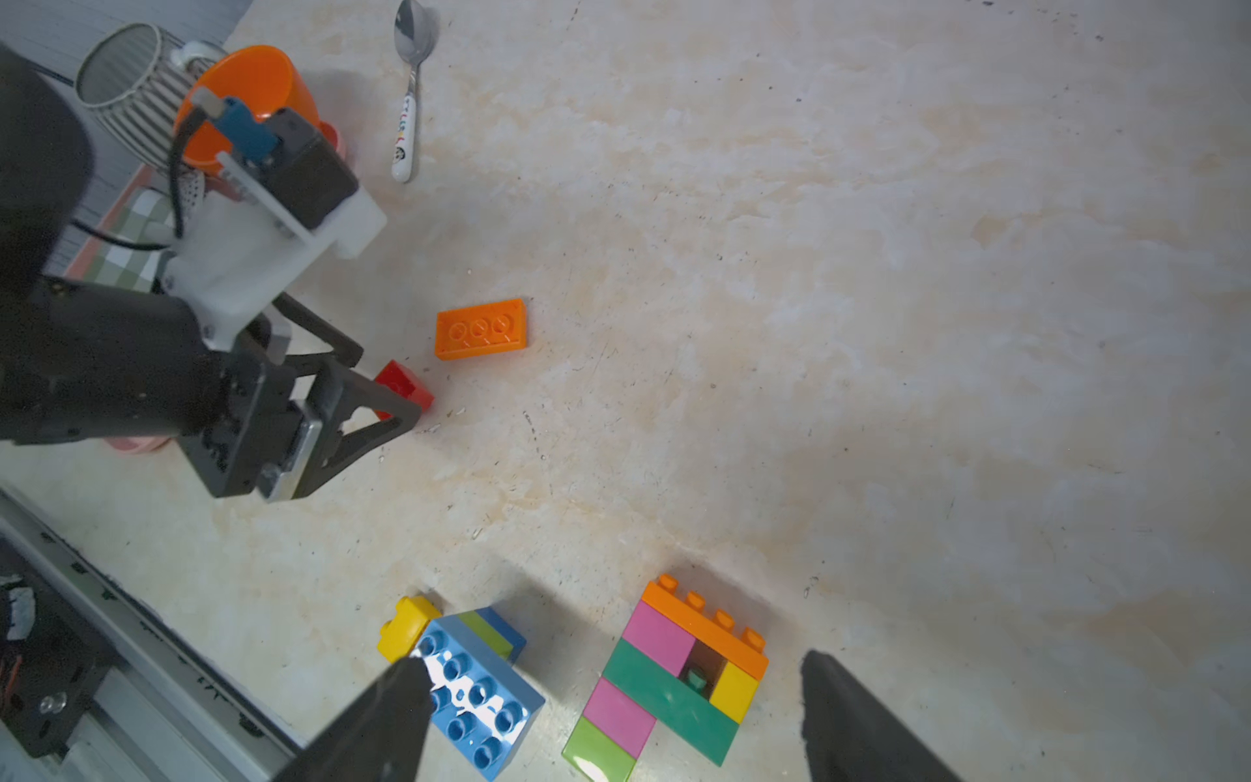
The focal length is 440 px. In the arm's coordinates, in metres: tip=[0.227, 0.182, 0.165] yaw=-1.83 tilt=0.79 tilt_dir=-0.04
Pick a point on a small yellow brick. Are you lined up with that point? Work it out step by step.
Small yellow brick: pixel (405, 627)
Where the gripper would land if lowered straight down: (675, 609)
Gap right in the picture ~ -0.157 m
Gap up in the picture ~ -0.014 m
Picture right, in the arm's axes = (cos(yaw), sin(yaw)) = (cos(-1.83), sin(-1.83)) = (-0.256, -0.967)
Picture up, in the arm's axes = (-sin(yaw), cos(yaw)) = (0.967, -0.256)
Move = gap right * picture right + gap up * picture up = -0.157 * (-0.256, -0.967) + (-0.014) * (0.967, -0.256) = (0.027, 0.155) m
Target = tip + move = (0.227, 0.182) + (0.027, 0.155) = (0.254, 0.337) m
Length of the move = sqrt(0.027**2 + 0.155**2) = 0.157 m
Lined up (within 0.02 m)? 0.157 >= 0.02, so no
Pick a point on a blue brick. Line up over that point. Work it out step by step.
Blue brick: pixel (474, 704)
Where the gripper would land if lowered straight down: (675, 609)
Gap right in the picture ~ -0.086 m
Gap up in the picture ~ -0.035 m
Picture right, in the arm's axes = (cos(yaw), sin(yaw)) = (cos(-1.83), sin(-1.83)) = (-0.256, -0.967)
Picture up, in the arm's axes = (-sin(yaw), cos(yaw)) = (0.967, -0.256)
Move = gap right * picture right + gap up * picture up = -0.086 * (-0.256, -0.967) + (-0.035) * (0.967, -0.256) = (-0.012, 0.092) m
Target = tip + move = (0.227, 0.182) + (-0.012, 0.092) = (0.215, 0.274) m
Length of the move = sqrt((-0.012)**2 + 0.092**2) = 0.093 m
Already lined up (within 0.02 m)? 0.093 >= 0.02, so no
